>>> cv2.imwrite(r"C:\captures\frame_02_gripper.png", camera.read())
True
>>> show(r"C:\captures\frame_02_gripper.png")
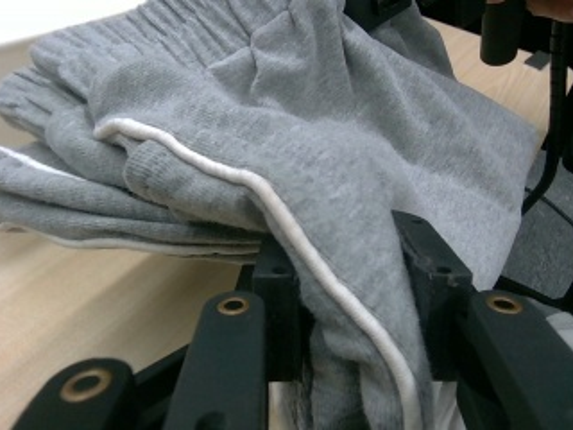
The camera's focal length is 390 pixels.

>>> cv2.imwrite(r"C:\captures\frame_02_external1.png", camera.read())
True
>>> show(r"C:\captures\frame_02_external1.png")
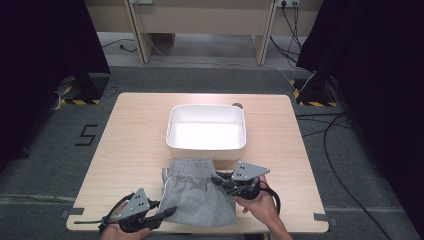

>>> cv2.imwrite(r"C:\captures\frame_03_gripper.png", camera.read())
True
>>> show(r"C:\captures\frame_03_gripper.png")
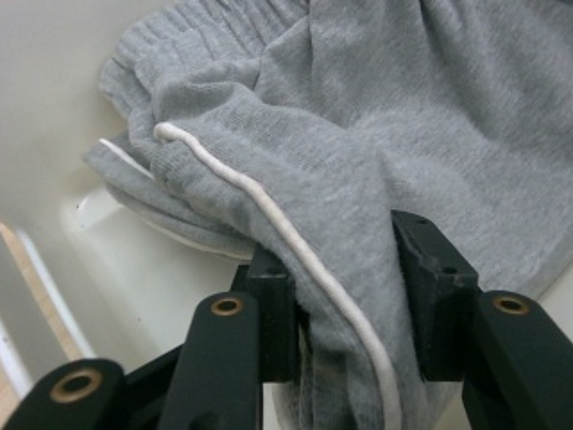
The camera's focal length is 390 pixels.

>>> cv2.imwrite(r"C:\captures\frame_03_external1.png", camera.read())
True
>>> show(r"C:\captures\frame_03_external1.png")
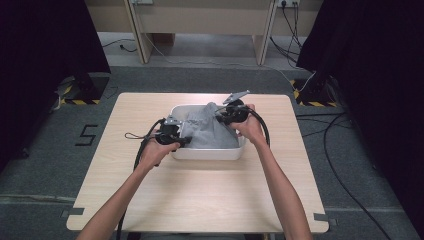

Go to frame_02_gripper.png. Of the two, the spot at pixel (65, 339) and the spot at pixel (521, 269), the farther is the spot at pixel (521, 269).
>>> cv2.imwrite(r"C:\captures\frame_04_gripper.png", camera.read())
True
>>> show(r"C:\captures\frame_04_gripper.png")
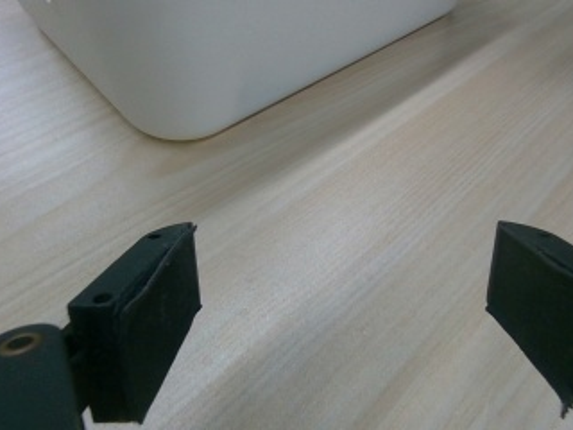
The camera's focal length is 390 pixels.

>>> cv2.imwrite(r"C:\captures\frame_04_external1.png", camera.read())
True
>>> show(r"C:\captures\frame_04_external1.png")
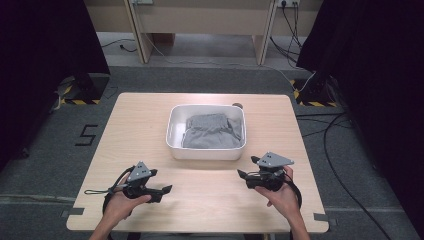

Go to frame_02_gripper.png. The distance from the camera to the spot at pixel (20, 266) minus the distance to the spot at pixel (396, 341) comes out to 14 cm.
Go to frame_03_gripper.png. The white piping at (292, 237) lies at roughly 8 cm from the camera.
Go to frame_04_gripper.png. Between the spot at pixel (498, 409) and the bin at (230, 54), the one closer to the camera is the spot at pixel (498, 409).
